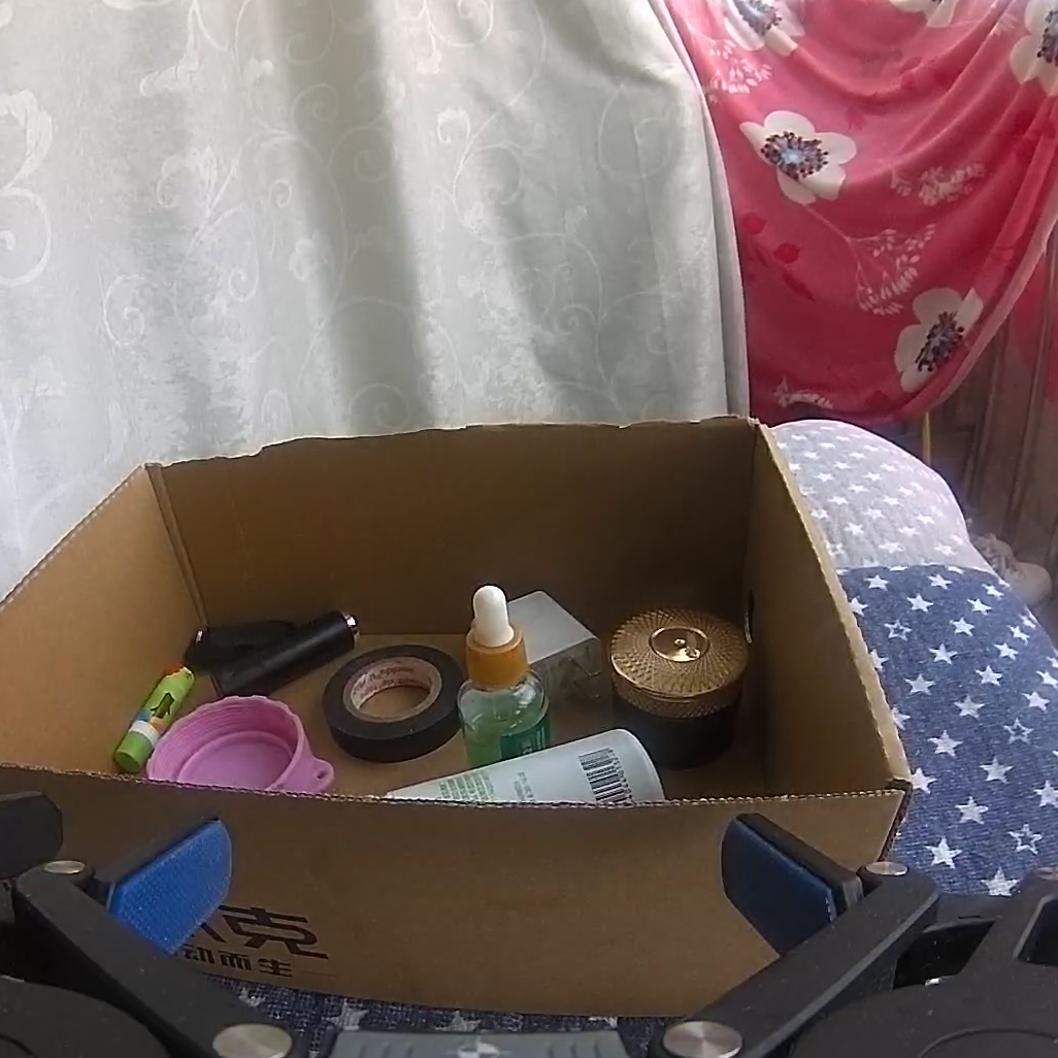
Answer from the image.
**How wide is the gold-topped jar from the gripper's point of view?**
4.8cm

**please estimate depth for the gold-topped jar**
28.6cm

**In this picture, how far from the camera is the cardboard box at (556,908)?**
17.6cm

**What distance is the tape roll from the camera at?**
31.6cm

